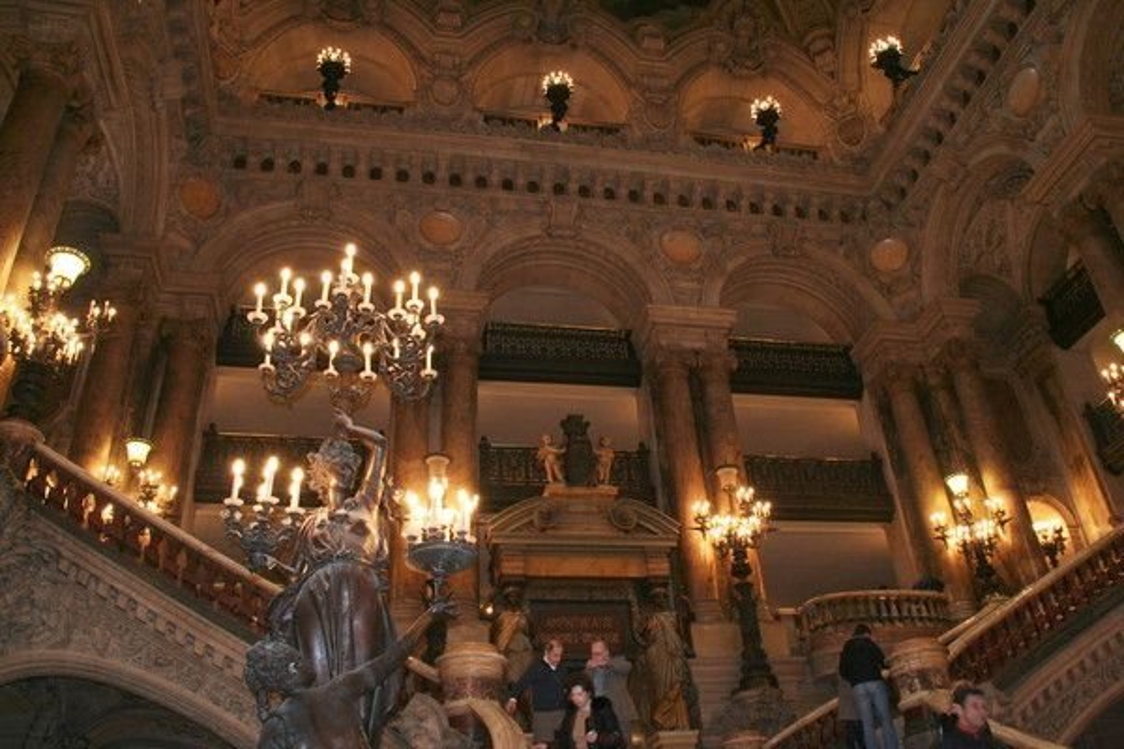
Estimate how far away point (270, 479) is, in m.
5.250
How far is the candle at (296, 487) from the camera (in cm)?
524.6
